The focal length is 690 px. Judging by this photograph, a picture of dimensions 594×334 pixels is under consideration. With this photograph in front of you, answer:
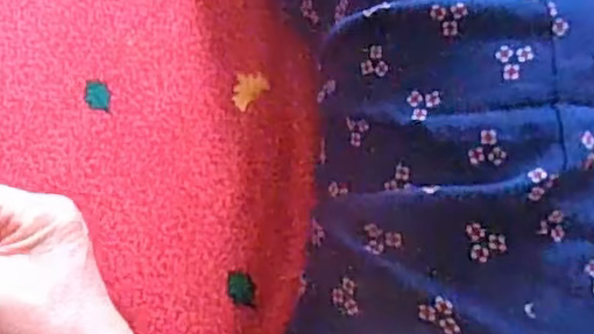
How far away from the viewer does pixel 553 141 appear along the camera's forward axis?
12.22 inches

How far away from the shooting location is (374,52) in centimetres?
34.0

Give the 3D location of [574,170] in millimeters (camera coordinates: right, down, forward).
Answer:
(116, 0, 312)

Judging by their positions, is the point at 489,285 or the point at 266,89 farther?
the point at 266,89

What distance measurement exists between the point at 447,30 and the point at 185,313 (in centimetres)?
23.1

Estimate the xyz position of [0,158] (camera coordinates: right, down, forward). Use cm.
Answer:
(-18.9, -0.5, 41.8)

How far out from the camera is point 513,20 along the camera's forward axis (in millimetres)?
314

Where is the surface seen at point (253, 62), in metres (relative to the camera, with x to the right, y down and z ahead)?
(-0.030, -0.070, 0.452)

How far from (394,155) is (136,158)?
17.6 centimetres

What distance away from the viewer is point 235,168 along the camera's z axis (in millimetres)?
439

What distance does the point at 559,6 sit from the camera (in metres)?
0.316

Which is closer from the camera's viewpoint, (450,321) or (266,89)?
(450,321)

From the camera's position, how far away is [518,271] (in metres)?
0.319

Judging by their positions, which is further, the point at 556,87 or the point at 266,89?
the point at 266,89

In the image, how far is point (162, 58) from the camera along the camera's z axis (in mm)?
437

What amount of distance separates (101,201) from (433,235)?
0.687 ft

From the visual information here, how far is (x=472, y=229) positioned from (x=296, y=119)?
0.164 metres

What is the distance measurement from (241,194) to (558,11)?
212mm

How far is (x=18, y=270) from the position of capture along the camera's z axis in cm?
26.0

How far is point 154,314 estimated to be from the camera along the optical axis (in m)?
0.427

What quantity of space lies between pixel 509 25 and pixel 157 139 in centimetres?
22.3
